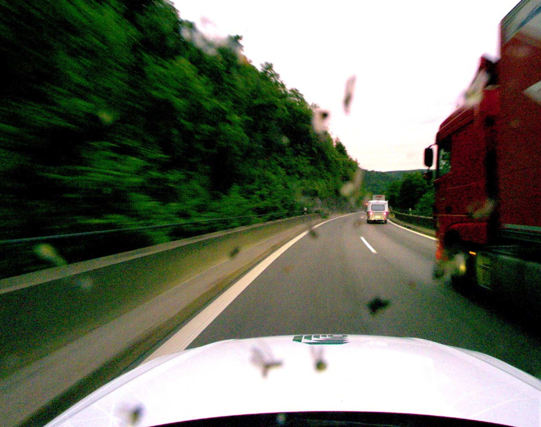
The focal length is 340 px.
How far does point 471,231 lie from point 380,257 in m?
5.35

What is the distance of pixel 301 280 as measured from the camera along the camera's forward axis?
7.08 m

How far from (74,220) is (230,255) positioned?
22.2 feet

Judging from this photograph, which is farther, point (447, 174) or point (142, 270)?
point (447, 174)

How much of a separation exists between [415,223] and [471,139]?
21.6 metres

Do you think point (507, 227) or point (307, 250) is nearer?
point (507, 227)

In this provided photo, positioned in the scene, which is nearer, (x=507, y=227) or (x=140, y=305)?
(x=507, y=227)

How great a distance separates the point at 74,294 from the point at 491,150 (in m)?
5.50

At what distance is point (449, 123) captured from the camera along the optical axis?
6.02 m

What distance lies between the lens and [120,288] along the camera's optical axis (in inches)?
186

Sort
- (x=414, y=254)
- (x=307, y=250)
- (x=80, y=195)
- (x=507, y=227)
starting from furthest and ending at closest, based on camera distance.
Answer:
1. (x=80, y=195)
2. (x=307, y=250)
3. (x=414, y=254)
4. (x=507, y=227)

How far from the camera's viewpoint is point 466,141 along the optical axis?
5178 millimetres

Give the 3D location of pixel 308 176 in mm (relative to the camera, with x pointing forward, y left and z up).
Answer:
(52180, -6127, 5697)

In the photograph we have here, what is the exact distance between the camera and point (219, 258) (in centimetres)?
872

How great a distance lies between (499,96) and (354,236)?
570 inches

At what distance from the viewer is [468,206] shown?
16.9ft

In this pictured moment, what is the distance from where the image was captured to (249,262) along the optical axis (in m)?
9.01

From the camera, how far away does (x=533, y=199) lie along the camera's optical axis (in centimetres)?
335

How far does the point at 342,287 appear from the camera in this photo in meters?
6.36

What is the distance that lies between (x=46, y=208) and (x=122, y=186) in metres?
2.44

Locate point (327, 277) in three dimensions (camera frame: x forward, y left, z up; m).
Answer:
(7.36, -1.28, -1.40)

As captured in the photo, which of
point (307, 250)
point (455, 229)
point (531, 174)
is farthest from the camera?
point (307, 250)

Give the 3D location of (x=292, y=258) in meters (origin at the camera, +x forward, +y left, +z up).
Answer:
(10.36, -0.71, -1.36)
